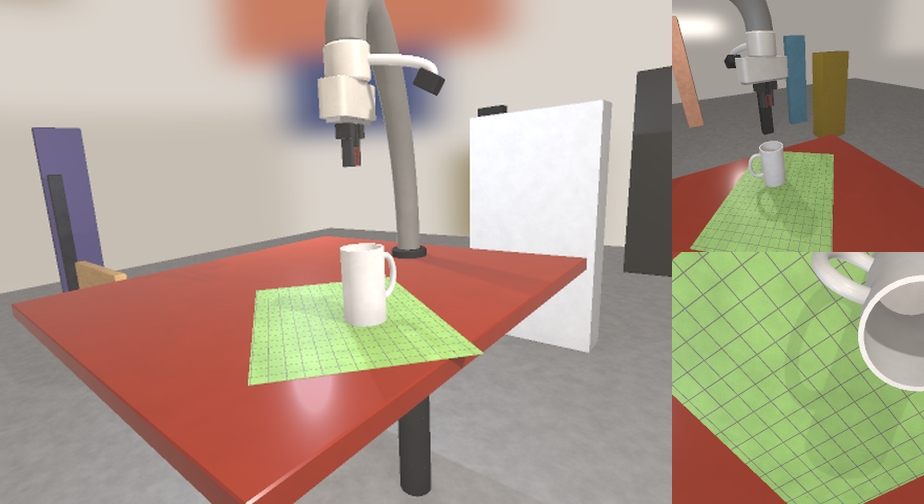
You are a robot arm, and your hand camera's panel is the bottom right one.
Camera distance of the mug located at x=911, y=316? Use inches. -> Somewhere near 12.9 in.
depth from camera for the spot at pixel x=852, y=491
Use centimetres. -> Approximately 43.6 cm.
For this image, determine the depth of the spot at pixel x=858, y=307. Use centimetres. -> Roughly 34.0 cm.
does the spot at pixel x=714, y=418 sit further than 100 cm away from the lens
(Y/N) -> N
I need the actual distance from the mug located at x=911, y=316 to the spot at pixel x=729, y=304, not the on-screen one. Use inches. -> ~5.6 in
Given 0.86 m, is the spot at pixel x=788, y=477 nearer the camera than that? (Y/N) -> Y
